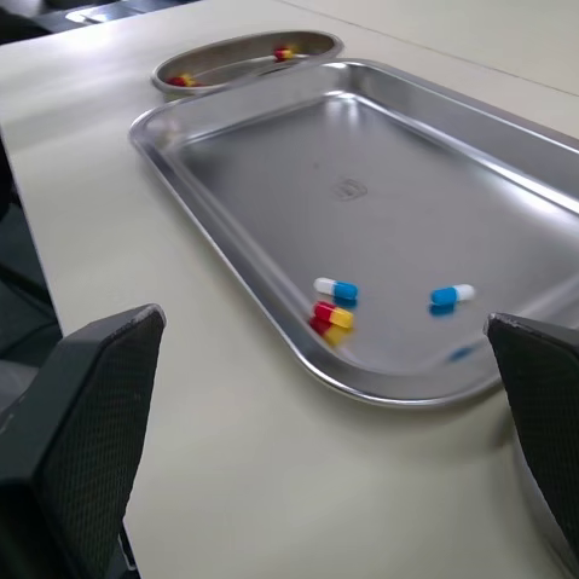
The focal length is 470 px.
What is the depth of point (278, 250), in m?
0.26
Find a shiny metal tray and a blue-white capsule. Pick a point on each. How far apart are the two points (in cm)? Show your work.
Shiny metal tray: pixel (358, 172), depth ≈ 30.8 cm
Blue-white capsule: pixel (345, 290), depth ≈ 21.8 cm
Difference across the image ≈ 8.0 cm
Depth difference = 30.8 − 21.8 = 9.0 cm
Total distance = √(difference across the image² + depth difference²) = √(8.0² + 9.0²) = 12.0 cm
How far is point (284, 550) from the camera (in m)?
0.15
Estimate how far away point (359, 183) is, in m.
0.30
